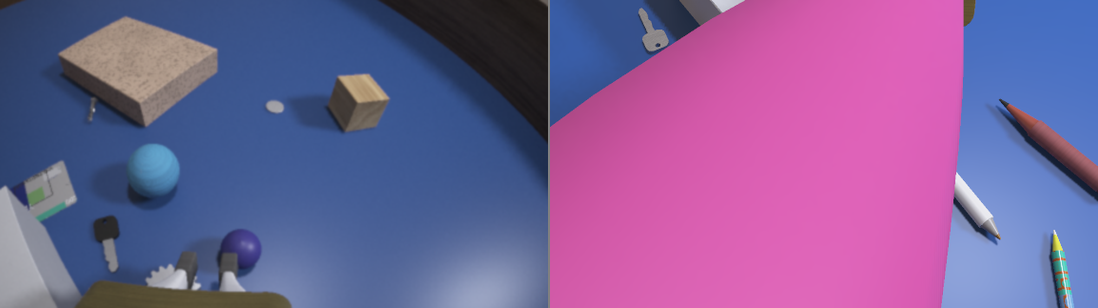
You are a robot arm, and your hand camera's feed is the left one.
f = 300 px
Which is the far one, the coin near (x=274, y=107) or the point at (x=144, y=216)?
The coin near (x=274, y=107) is deeper.
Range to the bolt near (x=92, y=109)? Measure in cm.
Somewhere near 27.8 cm.
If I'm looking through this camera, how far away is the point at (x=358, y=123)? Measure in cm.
Close to 30.6 cm.
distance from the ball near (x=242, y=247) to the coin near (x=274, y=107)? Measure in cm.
The distance is about 17.2 cm.
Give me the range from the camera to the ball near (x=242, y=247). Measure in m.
It's 0.188 m away.
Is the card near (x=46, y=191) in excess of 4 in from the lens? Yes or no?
Yes.
